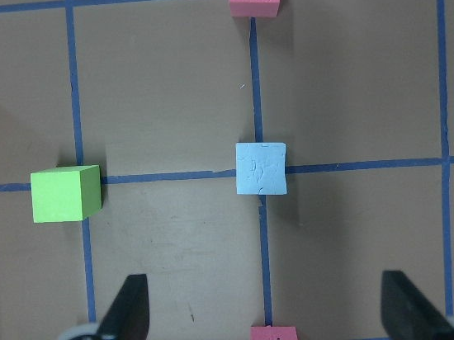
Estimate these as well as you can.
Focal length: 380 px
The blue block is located 29.1 cm from the end effector's fingertips.
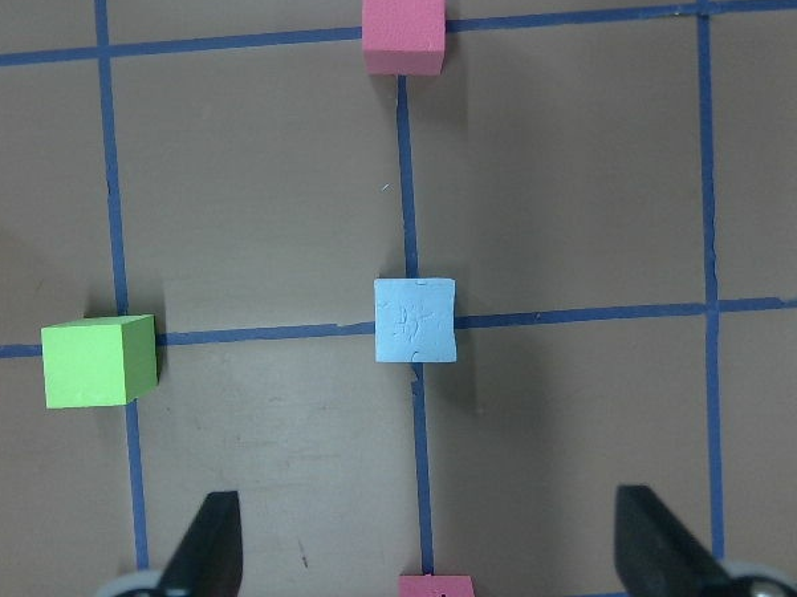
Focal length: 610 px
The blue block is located 28.9 cm from the end effector's fingertips.
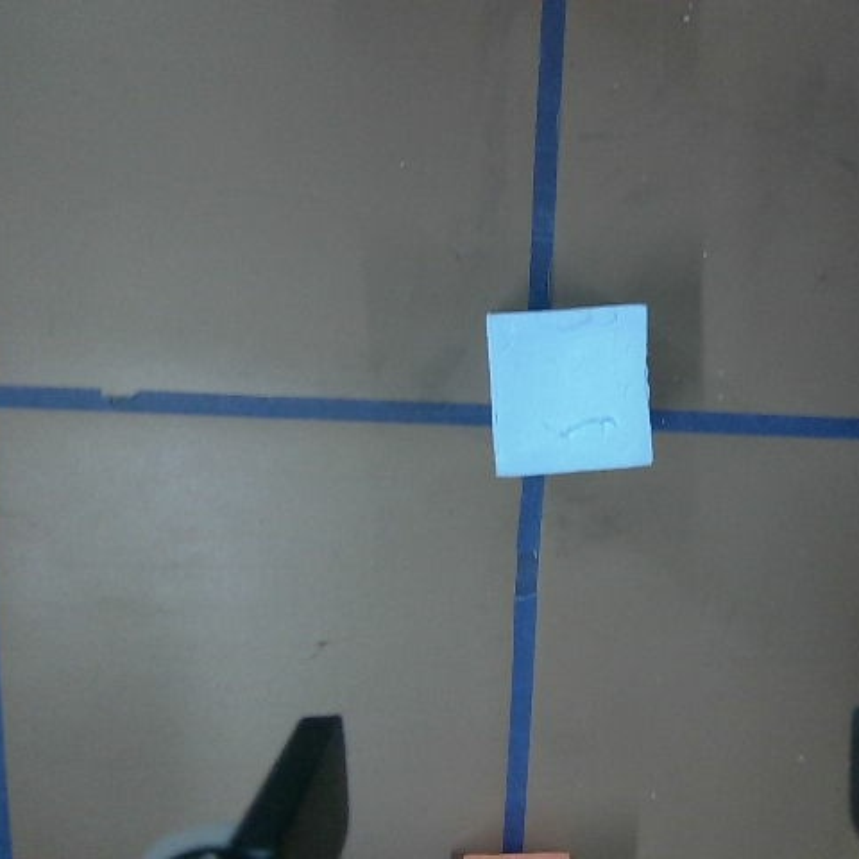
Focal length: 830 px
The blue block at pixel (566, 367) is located 17.1 cm from the end effector's fingertips.
